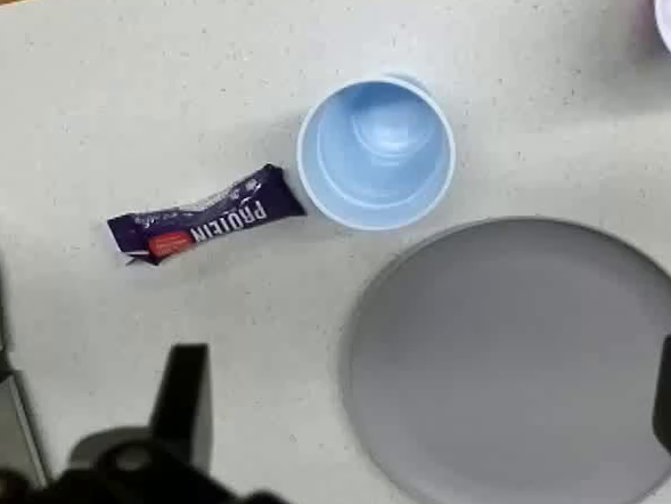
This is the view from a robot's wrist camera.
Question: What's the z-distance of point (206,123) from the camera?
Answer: 61.8 cm.

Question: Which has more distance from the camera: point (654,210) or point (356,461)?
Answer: Point (356,461).

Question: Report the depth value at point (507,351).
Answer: 63.4 cm.

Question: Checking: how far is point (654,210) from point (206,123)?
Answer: 32.1 cm.

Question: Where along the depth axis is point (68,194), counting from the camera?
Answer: 64.9 cm.

